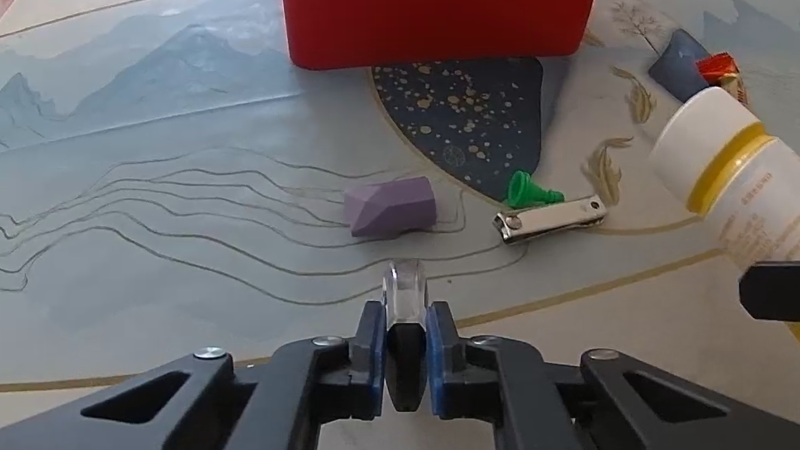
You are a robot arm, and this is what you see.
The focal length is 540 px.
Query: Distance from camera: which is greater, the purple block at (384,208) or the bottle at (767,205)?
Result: The purple block.
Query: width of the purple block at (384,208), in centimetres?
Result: Approximately 2.3 centimetres.
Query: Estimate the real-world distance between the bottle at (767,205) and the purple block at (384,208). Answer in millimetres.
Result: Approximately 148 millimetres.
